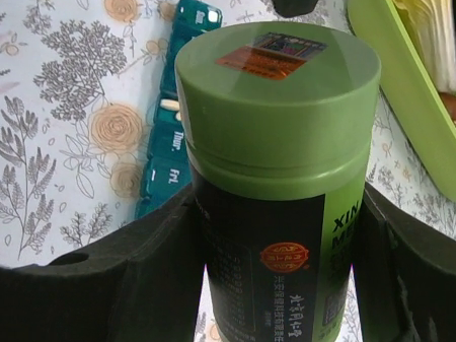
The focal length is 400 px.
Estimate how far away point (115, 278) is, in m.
0.062
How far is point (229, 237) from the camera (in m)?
0.102
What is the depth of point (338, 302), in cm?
12.6
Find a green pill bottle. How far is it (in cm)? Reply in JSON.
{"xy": [278, 95], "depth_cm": 7.8}
